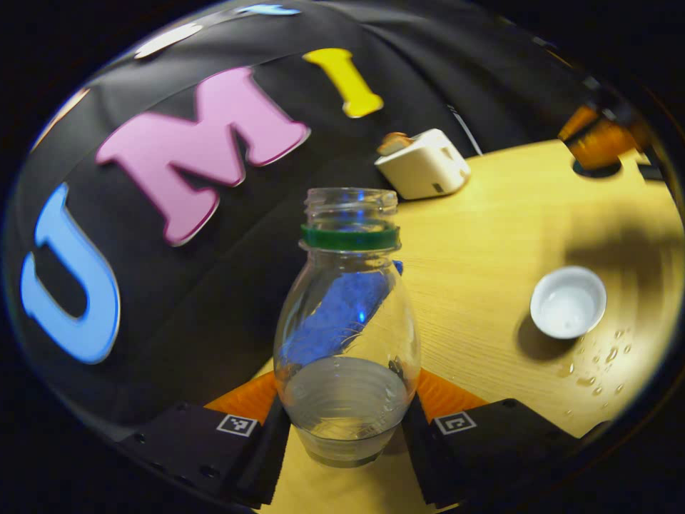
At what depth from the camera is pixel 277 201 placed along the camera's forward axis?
1.254 ft

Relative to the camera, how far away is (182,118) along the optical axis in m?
0.246

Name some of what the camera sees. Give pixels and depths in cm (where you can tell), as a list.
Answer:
- table (495, 250): 27.2 cm
- water bottle (347, 321)

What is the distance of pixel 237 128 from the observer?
30.9 cm

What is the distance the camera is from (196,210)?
0.301 metres

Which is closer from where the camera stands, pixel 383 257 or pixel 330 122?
pixel 383 257

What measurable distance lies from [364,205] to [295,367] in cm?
7.2

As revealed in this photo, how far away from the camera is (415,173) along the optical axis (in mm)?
459

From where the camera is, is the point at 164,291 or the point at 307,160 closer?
the point at 164,291

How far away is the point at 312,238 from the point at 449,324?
0.234 metres

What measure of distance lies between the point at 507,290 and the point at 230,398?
0.284m

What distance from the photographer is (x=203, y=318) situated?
12.70 inches

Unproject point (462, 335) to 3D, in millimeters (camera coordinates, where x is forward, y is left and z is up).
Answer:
(216, -134, -100)

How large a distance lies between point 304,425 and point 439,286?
27.5 centimetres

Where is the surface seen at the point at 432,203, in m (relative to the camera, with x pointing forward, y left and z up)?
(0.500, -0.214, 0.144)

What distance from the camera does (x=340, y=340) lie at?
73 mm

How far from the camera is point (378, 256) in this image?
7.8cm

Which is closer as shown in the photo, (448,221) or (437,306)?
(437,306)
